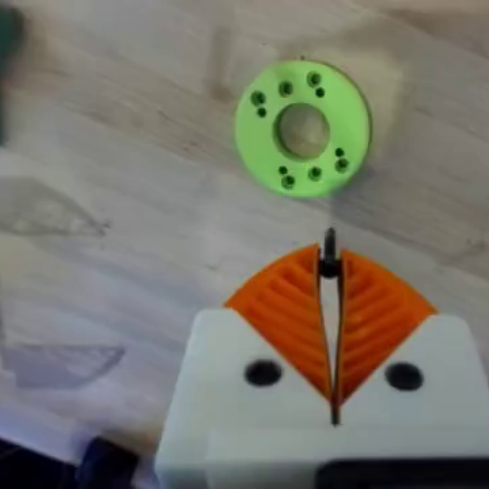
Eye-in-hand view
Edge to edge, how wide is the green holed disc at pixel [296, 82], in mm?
About 89mm.
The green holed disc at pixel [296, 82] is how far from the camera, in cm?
About 31.6cm.
